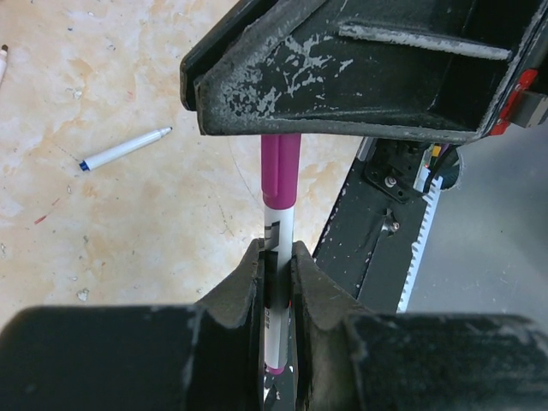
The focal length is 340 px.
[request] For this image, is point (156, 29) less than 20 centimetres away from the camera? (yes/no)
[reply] no
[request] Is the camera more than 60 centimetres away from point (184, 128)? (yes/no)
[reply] no
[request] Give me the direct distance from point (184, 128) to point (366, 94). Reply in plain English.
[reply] I'd say 26.3 centimetres.
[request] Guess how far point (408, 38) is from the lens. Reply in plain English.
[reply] Close to 8.0 centimetres.
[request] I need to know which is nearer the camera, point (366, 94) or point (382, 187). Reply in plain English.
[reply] Point (366, 94) is closer.
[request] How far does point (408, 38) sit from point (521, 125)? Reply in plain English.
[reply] Straight line: 4.7 centimetres.
